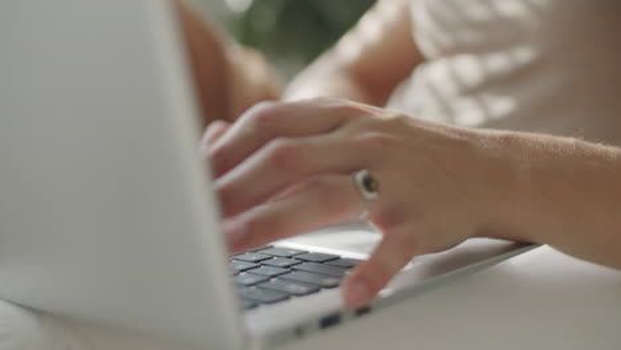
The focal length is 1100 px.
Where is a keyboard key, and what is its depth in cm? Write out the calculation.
Pixel: (291, 287)
Opposite edges: (260, 284), (319, 289)
Span in the image = sqrt((319 - 260)^2 + (289 - 284)^2) = 59 px
Physical span ≈ 2.9 cm
Distance from the camera = focal length * physical span / span in the image = 1100 * 2.9 / 59 = 54.1 cm
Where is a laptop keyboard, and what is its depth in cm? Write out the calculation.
Pixel: (284, 273)
Opposite edges: (234, 280), (360, 261)
Span in the image = sqrt((360 - 234)^2 + (280 - 261)^2) = 127 px
Physical span ≈ 6.8 cm
Distance from the camera = focal length * physical span / span in the image = 1100 * 6.8 / 127 = 58.9 cm
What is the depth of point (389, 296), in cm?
53.9
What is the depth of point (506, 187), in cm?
61.9
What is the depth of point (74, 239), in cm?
51.1
